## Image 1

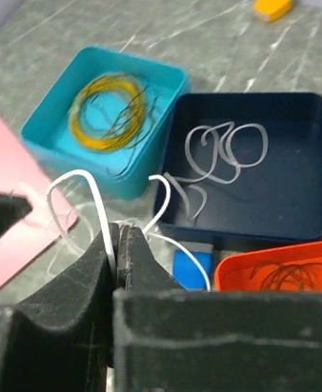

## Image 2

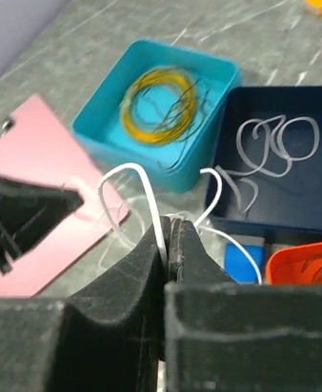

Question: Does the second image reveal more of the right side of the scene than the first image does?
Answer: No

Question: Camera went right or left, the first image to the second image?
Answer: Left

